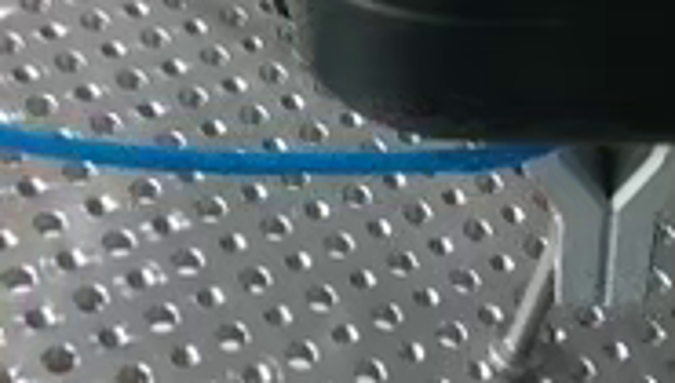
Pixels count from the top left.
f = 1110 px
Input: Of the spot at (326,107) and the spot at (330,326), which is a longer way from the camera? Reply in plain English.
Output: Between the spot at (326,107) and the spot at (330,326), the greater distance from the camera belongs to the spot at (326,107).
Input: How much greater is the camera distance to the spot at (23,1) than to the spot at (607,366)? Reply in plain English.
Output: Seen from the camera, the spot at (23,1) lies further off than the spot at (607,366) by about 6.7 centimeters.
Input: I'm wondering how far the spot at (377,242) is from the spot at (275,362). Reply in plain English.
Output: Taking depth into account, the spot at (275,362) and the spot at (377,242) are 5.2 centimeters apart.
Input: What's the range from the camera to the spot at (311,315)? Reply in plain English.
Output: The estimated depth of the spot at (311,315) from the camera is 32.7 centimeters.
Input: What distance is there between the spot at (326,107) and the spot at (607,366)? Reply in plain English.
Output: Measured in 3D, the distance from the spot at (326,107) to the spot at (607,366) is 12.7 centimeters.
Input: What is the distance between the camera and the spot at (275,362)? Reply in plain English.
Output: The spot at (275,362) lies at roughly 31.7 centimeters from the camera.
